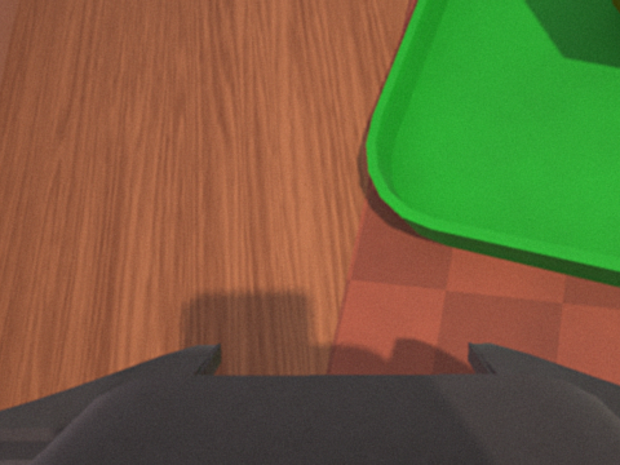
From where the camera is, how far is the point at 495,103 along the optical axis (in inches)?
9.36

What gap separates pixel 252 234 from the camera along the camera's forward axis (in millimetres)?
288

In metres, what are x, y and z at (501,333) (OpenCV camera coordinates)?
(0.074, 0.039, 0.205)

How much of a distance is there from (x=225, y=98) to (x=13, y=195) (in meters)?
0.199

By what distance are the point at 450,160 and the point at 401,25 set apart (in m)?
0.092

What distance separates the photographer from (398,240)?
24.2 cm

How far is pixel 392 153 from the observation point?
256 mm

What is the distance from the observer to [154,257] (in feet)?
1.050

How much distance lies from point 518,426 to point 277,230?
0.744 feet

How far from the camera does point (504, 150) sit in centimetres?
22.8

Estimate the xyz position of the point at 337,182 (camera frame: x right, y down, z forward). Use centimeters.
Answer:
(1.4, -2.5, 27.1)

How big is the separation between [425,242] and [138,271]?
0.573 ft

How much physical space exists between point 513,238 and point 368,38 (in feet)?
0.505

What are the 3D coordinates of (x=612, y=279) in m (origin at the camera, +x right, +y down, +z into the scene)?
(0.105, 0.016, 0.184)

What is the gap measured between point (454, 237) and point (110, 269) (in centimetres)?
21.8

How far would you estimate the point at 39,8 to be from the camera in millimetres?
520

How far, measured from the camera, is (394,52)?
0.282 metres

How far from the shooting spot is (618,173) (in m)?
0.201
